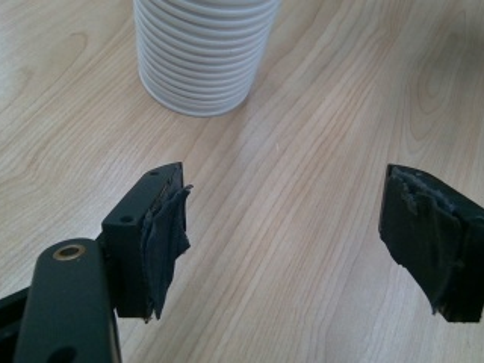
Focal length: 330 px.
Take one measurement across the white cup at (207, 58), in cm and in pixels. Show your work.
Real span ~ 6.9 cm
Edge pixels: (138, 58), (260, 58)
Span in the image = 260 - 138 = 122 px
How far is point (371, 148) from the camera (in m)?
0.22
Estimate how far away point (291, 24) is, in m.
0.26
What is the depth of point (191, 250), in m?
0.16
